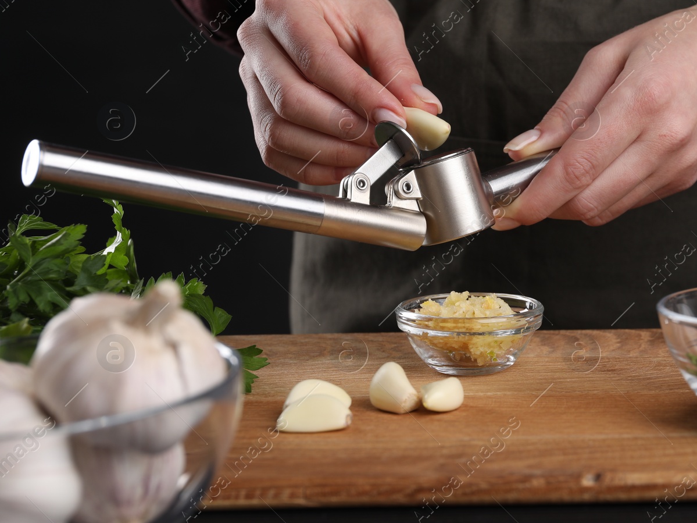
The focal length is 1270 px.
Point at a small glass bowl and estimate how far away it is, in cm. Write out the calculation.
Pixel: (471, 334)
Edges: (407, 338), (538, 328)
Apparent span = sqrt((538 - 407)**2 + (338 - 328)**2) = 131 px
Physical span ~ 5.0 cm
Depth = focal length * physical span / apparent span = 1270 * 5.0 / 131 = 48.5 cm
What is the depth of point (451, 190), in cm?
46.4
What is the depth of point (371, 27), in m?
0.504
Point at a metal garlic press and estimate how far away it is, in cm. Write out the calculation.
Pixel: (357, 211)
Edges: (22, 178), (514, 196)
Apparent span = sqrt((514 - 22)**2 + (196 - 178)**2) = 492 px
Physical span ~ 17.6 cm
Depth = focal length * physical span / apparent span = 1270 * 17.6 / 492 = 45.4 cm
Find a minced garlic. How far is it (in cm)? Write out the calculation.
Pixel: (463, 324)
Edges: (415, 312), (521, 337)
Apparent span = sqrt((521 - 415)**2 + (337 - 312)**2) = 109 px
Physical span ~ 4.2 cm
Depth = focal length * physical span / apparent span = 1270 * 4.2 / 109 = 48.9 cm
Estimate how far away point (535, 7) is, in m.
0.595
